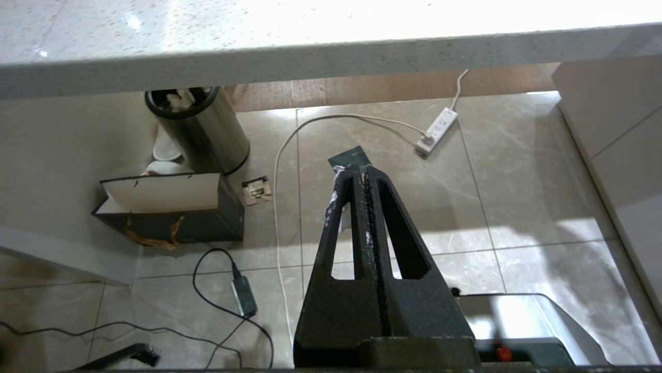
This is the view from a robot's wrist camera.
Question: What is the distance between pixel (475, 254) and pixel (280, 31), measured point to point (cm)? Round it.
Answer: about 97 centimeters

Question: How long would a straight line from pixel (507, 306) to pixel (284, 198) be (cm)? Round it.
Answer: about 72 centimeters

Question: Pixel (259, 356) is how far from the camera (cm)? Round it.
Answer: about 93 centimeters

